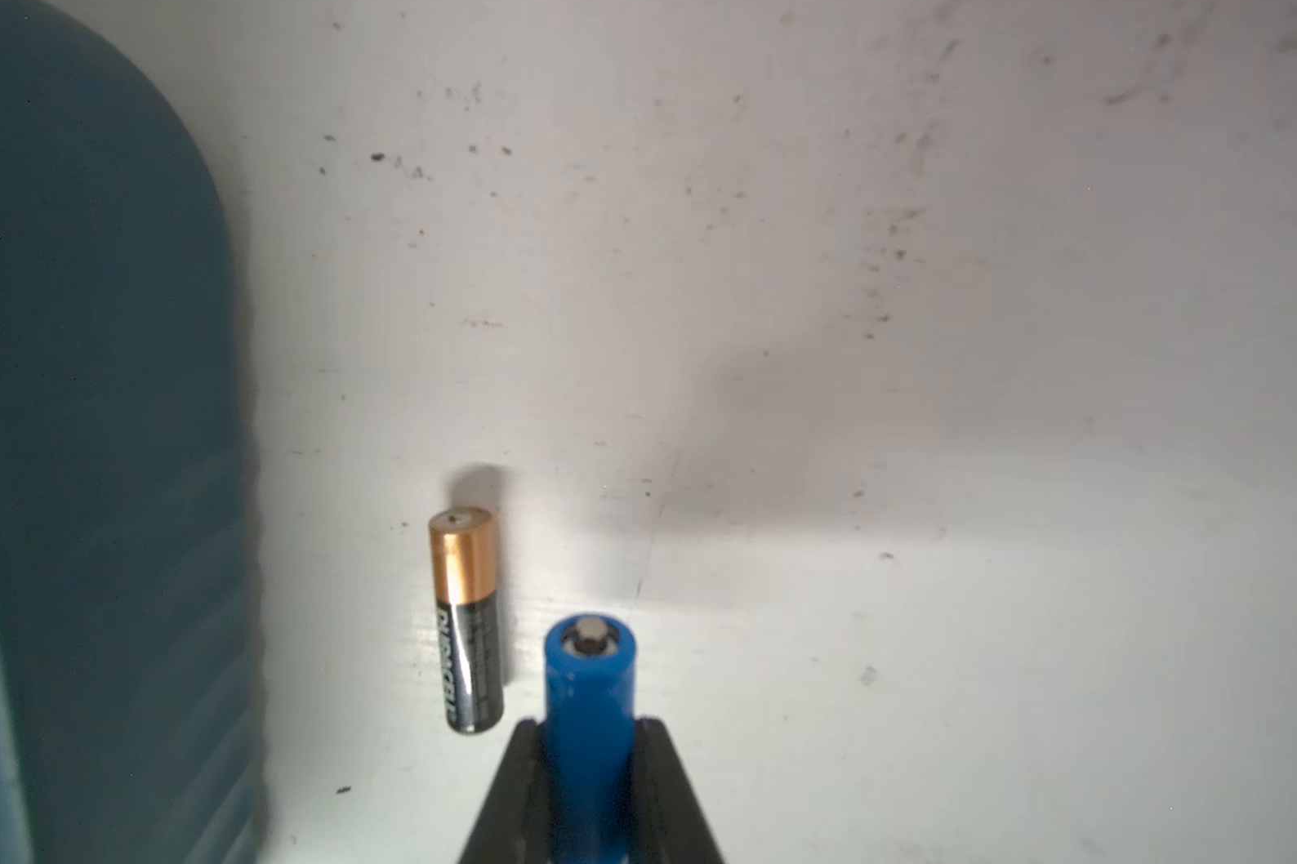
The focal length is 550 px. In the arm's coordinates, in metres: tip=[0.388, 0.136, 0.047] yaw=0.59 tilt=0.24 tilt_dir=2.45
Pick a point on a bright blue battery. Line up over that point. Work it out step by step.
Bright blue battery: pixel (590, 680)
Going straight down, the gripper lands at: (576, 752)
Offset right in the image ≈ 0.002 m
Offset up in the image ≈ 0.021 m
Image right, in the arm's axes = (cos(yaw), sin(yaw)) = (cos(0.59), sin(0.59)) = (0.831, 0.556)
Image up, in the arm's axes = (-sin(yaw), cos(yaw)) = (-0.556, 0.831)
Move = offset right × image right + offset up × image up = 0.002 × (0.831, 0.556) + 0.021 × (-0.556, 0.831) = (-0.010, 0.019) m
New position = tip + move = (0.388, 0.136) + (-0.010, 0.019) = (0.378, 0.155) m
Distance to move = √((-0.010)² + 0.019²) = 0.021 m
Lined up before the move (within 0.02 m)? 0.021 ≥ 0.02, so no
